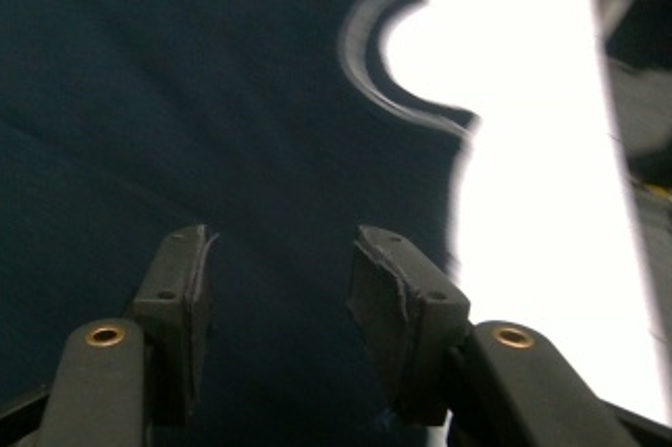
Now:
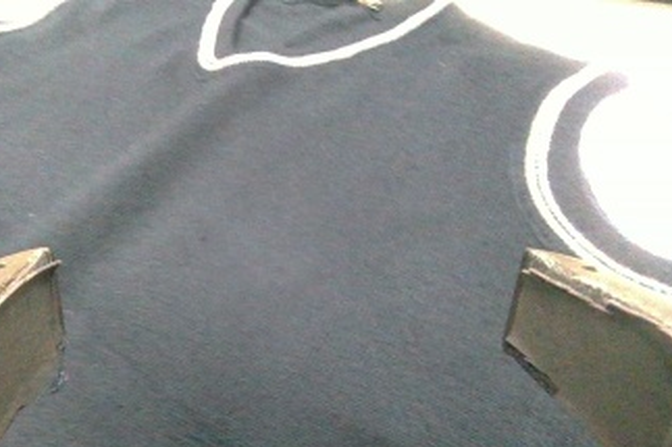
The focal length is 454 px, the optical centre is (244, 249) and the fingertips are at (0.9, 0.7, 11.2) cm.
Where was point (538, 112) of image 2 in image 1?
[354, 17]
